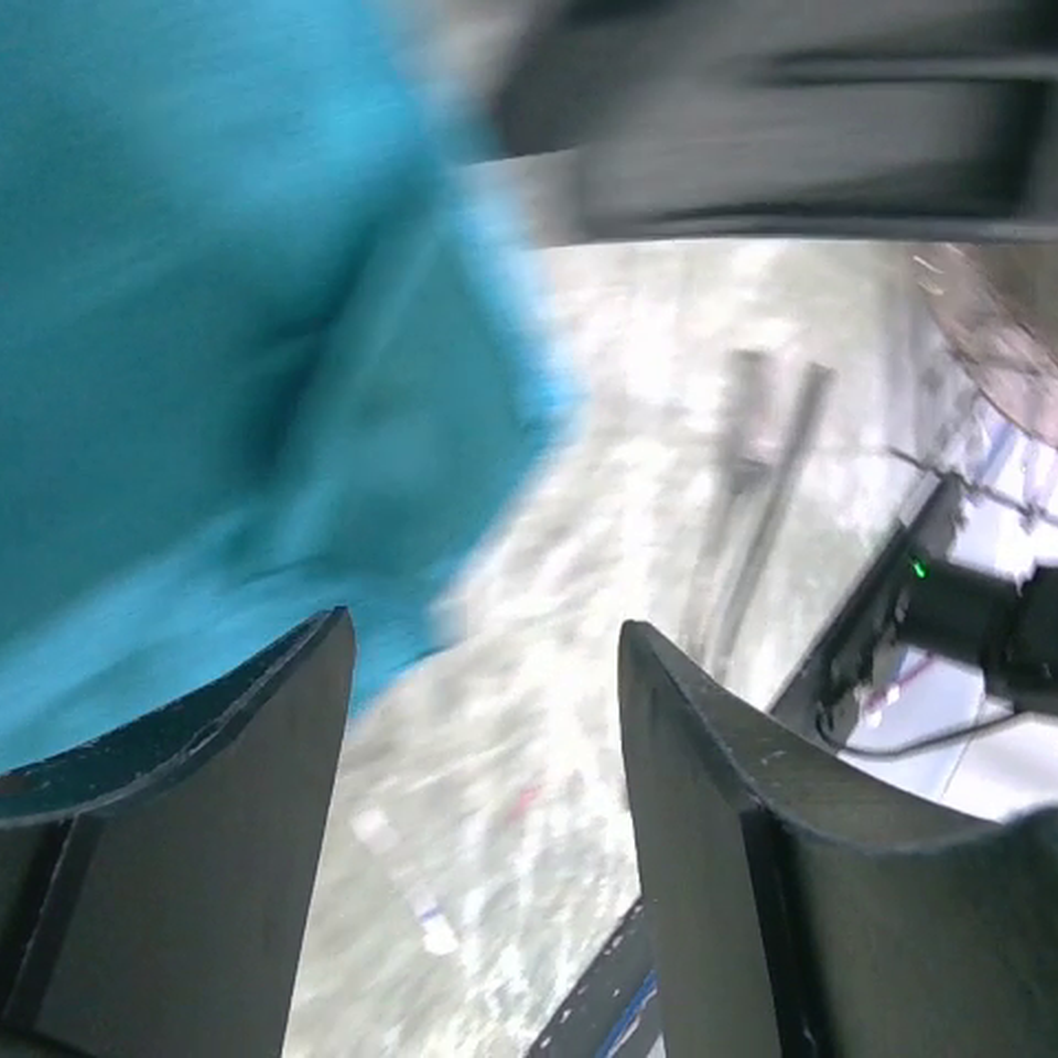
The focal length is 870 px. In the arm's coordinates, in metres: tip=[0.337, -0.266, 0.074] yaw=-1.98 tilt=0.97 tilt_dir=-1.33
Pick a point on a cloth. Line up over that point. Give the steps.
Cloth: at (184, 373)
Spot straight below the gripper: (279, 548)
Gap right in the image: about -0.016 m
Gap up in the image: about 0.040 m
Image right, in the arm's axes = (cos(yaw), sin(yaw)) = (cos(-1.98), sin(-1.98)) = (-0.398, -0.917)
Image up, in the arm's axes = (-sin(yaw), cos(yaw)) = (0.917, -0.398)
Move = gap right * image right + gap up * image up = -0.016 * (-0.398, -0.917) + 0.040 * (0.917, -0.398) = (0.043, -0.001) m
Goal = tip + move = (0.337, -0.266) + (0.043, -0.001) = (0.380, -0.267) m
Length of the move = sqrt(0.043^2 + (-0.001)^2) = 0.043 m
Lined up to begin with (within 0.02 m)? 0.043 >= 0.02, so no
